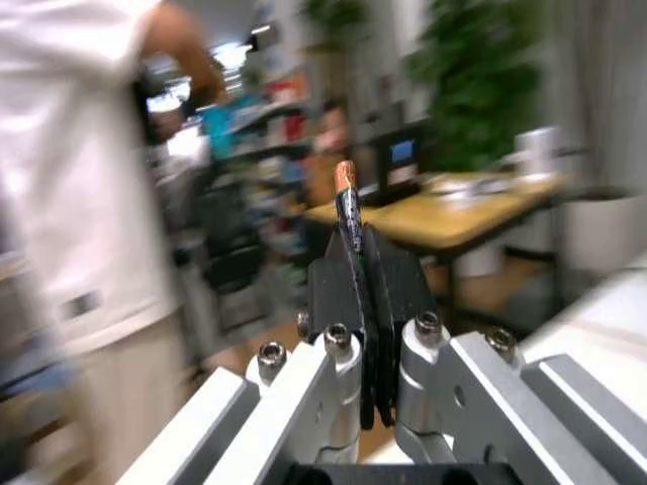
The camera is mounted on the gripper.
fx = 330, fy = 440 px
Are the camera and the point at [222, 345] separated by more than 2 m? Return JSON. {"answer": true}
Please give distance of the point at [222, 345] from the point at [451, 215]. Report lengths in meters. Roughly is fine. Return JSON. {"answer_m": 1.9}
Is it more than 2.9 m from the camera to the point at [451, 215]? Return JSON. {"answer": false}
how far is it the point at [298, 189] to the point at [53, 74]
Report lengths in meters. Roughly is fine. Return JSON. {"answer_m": 2.1}
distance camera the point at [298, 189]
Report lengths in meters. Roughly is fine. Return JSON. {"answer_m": 2.7}
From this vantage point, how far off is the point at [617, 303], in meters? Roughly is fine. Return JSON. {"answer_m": 0.5}
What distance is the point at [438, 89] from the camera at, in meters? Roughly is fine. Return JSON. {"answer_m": 2.4}
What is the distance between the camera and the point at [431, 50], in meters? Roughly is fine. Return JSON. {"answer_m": 2.5}
